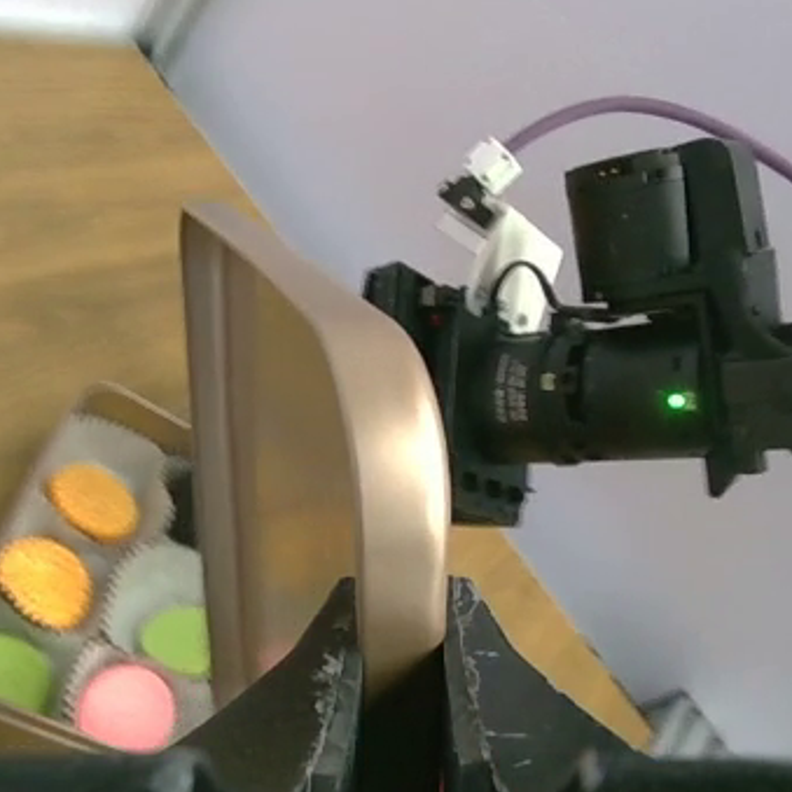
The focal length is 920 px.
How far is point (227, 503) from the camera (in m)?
0.267
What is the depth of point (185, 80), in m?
0.802
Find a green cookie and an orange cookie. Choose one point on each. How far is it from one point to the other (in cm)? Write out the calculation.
Green cookie: pixel (176, 636), depth ≈ 45.3 cm
Orange cookie: pixel (40, 575), depth ≈ 42.7 cm
Difference across the image ≈ 6.6 cm
Depth difference = 45.3 − 42.7 = 2.6 cm
Straight-line distance = √(difference across the image² + depth difference²) = √(6.6² + 2.6²) = 7.1 cm
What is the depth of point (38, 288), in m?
0.550
